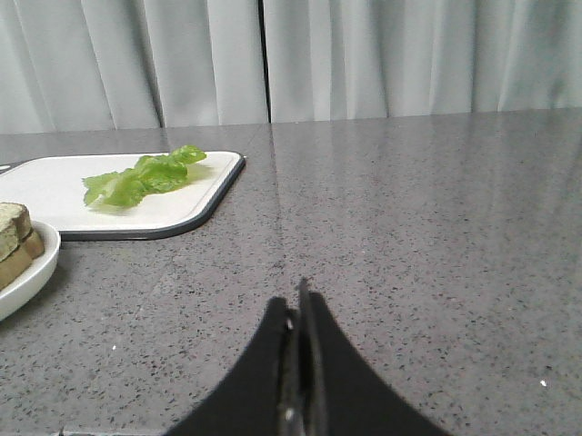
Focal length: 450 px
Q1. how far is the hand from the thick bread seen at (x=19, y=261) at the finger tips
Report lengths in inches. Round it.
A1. About 12 inches.

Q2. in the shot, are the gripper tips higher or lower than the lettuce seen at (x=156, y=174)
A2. Lower.

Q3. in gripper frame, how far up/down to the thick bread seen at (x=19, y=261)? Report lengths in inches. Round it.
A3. Down 3 inches.

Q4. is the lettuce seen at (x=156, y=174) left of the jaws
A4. Yep.

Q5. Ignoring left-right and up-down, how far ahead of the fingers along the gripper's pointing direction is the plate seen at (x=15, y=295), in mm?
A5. About 152 millimeters.

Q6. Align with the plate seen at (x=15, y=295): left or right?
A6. Left.

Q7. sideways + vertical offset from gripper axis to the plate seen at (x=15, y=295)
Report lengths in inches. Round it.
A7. Left 7 inches / down 3 inches.

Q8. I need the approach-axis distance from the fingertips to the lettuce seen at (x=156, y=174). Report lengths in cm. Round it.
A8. About 37 centimeters.

